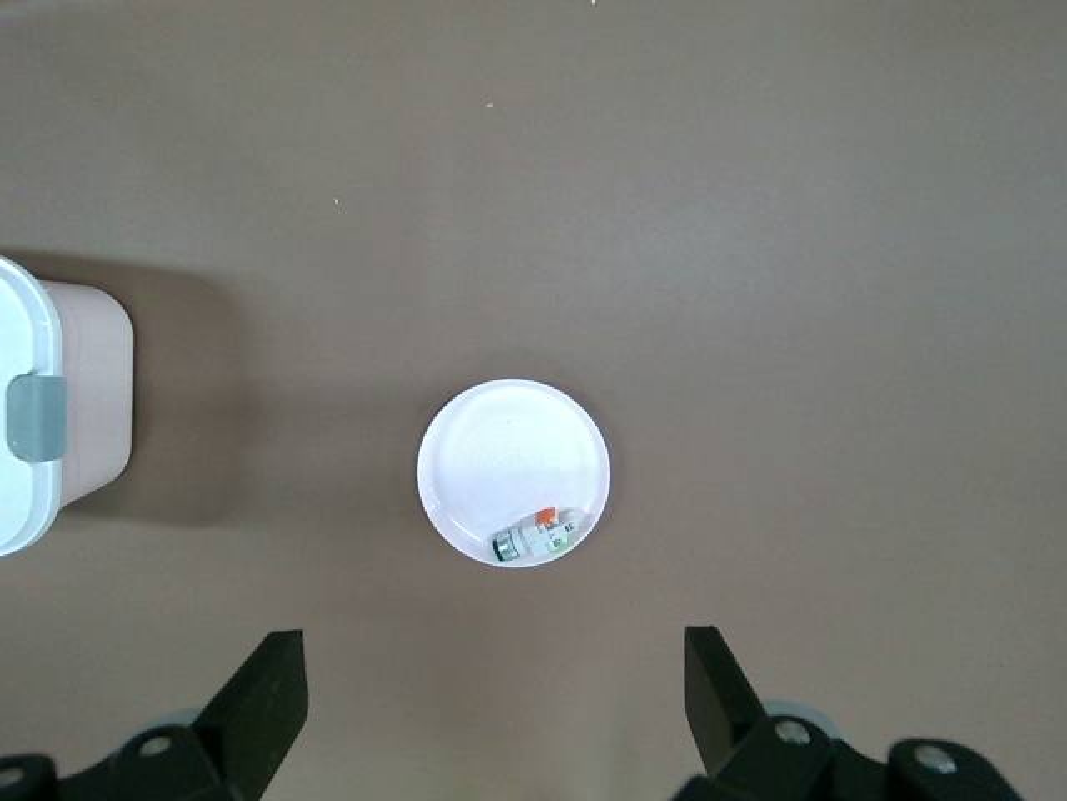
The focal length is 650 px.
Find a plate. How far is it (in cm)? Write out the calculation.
Pixel: (512, 451)
Endpoints: (417, 473), (609, 473)
Size in pixels = 609 − 417 = 192 px
True size ≈ 18.5 cm
Distance from the camera = focal length × true size / size in pixels = 650 × 18.5 / 192 = 62.6 cm
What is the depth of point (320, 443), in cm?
63.7
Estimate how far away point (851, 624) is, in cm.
64.6
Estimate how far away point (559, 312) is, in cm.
61.3
